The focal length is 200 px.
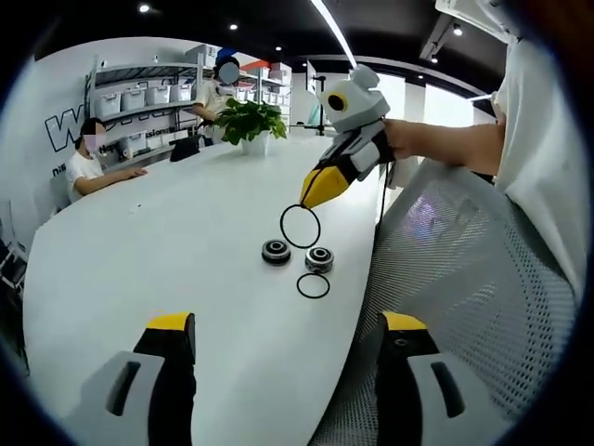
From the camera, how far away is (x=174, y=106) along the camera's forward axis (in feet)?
5.857

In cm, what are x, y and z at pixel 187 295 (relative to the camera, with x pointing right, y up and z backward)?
(-14.2, -9.1, -22.2)

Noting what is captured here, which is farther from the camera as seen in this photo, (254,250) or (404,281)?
(254,250)

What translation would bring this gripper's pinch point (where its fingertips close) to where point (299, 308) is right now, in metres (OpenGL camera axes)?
(0.003, -0.041, -0.105)

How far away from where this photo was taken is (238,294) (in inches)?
9.21

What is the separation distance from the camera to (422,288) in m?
0.183

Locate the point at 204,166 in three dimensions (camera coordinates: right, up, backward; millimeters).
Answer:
(-386, 258, -761)

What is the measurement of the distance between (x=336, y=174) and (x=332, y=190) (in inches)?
0.67

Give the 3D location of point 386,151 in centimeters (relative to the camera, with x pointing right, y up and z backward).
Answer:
(11.1, 8.9, -20.3)

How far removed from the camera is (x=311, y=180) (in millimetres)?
207

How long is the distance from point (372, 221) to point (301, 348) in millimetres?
315

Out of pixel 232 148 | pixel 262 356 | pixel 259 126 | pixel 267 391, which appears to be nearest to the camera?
pixel 267 391

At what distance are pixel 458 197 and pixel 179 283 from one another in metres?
0.415

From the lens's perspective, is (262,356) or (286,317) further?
(286,317)

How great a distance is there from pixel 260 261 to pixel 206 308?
0.356ft

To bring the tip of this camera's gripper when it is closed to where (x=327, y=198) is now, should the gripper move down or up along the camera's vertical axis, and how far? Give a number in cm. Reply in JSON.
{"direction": "up", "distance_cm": 8.6}

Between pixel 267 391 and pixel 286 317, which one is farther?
pixel 286 317

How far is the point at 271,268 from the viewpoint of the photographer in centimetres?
27.9

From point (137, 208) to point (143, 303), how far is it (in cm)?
36.4

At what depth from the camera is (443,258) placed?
179 mm

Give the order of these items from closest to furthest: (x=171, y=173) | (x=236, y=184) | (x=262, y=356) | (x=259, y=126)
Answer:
(x=262, y=356) < (x=236, y=184) < (x=171, y=173) < (x=259, y=126)

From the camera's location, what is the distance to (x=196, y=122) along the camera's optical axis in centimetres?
255.7

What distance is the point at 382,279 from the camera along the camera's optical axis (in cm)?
26.6

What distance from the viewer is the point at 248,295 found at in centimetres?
23.4

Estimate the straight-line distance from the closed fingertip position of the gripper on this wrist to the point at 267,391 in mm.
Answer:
101

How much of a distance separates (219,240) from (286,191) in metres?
0.252

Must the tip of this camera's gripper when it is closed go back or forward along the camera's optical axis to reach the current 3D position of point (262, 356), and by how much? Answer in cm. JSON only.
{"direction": "forward", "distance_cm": 5.1}
